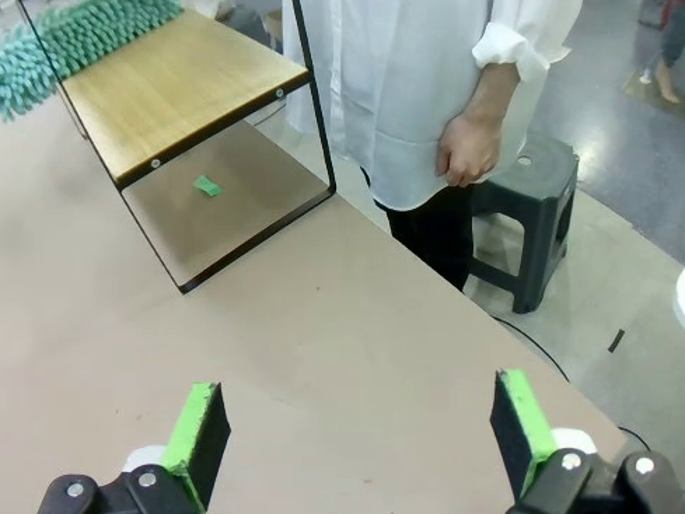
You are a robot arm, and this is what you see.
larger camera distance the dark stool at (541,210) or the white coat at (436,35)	the dark stool
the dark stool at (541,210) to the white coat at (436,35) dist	0.668 meters
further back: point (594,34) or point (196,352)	point (594,34)
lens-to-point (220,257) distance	0.533 meters
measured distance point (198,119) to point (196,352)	0.216 meters
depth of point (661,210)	1.487 meters
